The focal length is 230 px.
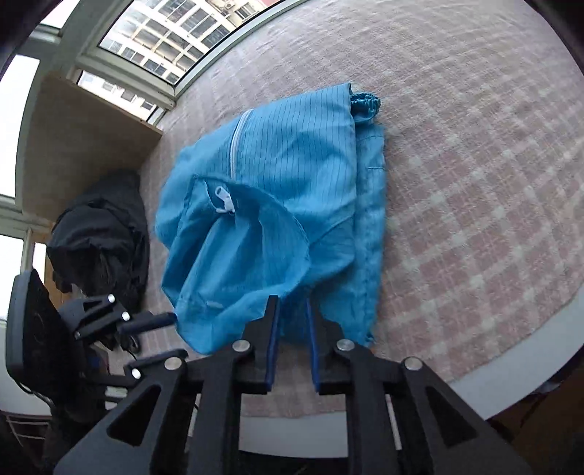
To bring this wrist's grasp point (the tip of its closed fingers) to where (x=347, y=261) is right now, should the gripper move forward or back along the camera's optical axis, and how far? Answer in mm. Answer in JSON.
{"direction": "forward", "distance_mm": 44}

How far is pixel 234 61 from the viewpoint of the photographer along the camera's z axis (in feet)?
1.189

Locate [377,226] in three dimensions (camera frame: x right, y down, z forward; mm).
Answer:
(70, -14, 175)

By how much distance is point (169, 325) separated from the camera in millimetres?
192

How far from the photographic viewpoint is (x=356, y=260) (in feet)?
0.579

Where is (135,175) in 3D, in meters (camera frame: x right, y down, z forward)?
(-0.407, -0.176, 0.467)

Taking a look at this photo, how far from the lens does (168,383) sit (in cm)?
5.6

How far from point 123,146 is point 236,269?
1.612ft

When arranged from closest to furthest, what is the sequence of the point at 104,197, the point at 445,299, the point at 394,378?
the point at 394,378 < the point at 445,299 < the point at 104,197

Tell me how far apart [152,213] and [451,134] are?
51.5cm

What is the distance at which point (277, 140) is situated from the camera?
204 millimetres

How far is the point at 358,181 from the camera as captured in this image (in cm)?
18.7

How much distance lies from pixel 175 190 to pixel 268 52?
31.8cm

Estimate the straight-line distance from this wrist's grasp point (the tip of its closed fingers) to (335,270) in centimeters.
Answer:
5.6

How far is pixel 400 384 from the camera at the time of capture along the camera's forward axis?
2.35 inches

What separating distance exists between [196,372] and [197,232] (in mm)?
196

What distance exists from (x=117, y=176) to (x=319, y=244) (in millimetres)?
553

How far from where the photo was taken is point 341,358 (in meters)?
0.073

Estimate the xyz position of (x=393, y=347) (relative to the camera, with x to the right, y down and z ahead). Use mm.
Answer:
(91, 93, 170)

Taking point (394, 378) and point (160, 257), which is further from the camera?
point (160, 257)

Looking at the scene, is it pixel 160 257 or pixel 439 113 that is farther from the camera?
pixel 160 257

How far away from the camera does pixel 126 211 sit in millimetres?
367

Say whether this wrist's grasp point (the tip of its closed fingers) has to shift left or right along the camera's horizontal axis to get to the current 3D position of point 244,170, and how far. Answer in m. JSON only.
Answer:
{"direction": "left", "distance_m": 0.048}

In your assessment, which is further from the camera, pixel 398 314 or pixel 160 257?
pixel 160 257

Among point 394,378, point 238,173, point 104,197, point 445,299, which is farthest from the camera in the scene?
point 104,197

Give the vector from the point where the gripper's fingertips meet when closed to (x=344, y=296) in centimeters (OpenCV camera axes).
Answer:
(4.1, 0.7, 4.6)

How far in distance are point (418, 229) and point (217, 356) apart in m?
0.179
